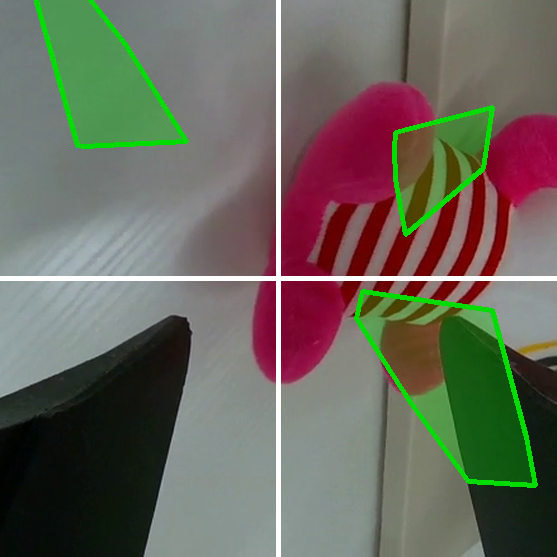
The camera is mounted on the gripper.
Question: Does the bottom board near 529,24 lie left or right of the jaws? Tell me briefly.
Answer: Aligning the TCP with the bottom board near 529,24 requires a shift to the right.

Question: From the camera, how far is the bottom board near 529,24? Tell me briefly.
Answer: Along the camera's viewing axis, the bottom board near 529,24 is 24.0 centimetres out.

